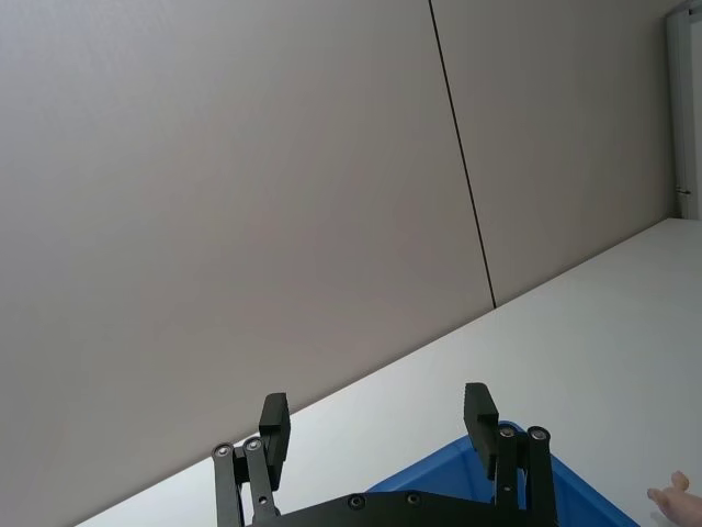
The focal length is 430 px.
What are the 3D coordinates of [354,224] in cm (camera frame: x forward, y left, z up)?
(57.0, -0.2, 4.3)

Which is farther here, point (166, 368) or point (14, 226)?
point (166, 368)

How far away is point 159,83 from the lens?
0.455 m

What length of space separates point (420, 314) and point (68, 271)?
1.457ft

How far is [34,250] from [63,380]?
0.142 metres

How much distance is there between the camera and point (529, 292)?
2.287ft

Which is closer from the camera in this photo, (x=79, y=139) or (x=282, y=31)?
(x=79, y=139)

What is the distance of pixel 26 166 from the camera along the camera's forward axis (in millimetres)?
420

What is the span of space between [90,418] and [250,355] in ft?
0.611

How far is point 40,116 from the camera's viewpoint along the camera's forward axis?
419 millimetres

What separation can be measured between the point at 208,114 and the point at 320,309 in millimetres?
271

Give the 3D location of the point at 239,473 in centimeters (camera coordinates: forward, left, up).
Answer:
(14.9, 3.9, -7.5)

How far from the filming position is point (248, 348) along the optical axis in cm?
53.9

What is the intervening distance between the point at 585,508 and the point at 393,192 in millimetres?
406

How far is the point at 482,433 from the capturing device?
15.7cm

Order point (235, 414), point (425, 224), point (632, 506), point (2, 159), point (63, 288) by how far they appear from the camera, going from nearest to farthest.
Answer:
point (632, 506), point (2, 159), point (63, 288), point (235, 414), point (425, 224)

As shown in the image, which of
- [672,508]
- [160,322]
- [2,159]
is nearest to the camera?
[672,508]

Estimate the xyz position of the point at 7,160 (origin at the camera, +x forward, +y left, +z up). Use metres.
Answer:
(0.414, 0.334, 0.093)

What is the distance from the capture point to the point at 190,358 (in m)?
0.512

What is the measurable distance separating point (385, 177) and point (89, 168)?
1.125ft

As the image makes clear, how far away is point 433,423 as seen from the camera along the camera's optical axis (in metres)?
0.487

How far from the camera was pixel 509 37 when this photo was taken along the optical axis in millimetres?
616
